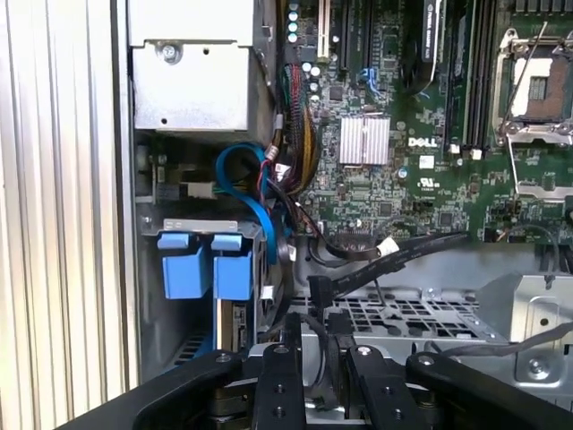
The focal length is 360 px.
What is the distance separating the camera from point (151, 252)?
22.4 cm

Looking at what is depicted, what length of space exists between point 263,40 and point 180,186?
0.356ft

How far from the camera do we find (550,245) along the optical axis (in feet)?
1.112

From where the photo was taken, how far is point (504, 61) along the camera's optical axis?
0.313 meters

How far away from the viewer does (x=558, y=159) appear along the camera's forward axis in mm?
323

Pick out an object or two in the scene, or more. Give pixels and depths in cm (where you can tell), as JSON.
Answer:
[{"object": "black disk wire", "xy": [320, 290]}, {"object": "perforated drive cage", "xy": [403, 313], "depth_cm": 31.5}]

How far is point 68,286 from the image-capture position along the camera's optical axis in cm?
37.5

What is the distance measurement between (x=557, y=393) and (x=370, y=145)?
246 mm

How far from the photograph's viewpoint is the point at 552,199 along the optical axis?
0.294 metres

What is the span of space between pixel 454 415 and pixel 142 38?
0.686 feet

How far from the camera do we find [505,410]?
79mm

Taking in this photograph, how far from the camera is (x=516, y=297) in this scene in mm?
261

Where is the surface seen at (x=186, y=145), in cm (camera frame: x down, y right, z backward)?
(-5.0, -6.8, -24.1)

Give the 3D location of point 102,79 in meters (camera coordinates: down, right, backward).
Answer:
(-0.139, -0.184, -0.350)

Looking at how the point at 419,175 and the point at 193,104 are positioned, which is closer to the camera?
the point at 193,104

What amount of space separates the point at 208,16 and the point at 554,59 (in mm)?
308

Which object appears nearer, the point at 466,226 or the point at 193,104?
the point at 193,104

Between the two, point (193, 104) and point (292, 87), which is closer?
point (193, 104)
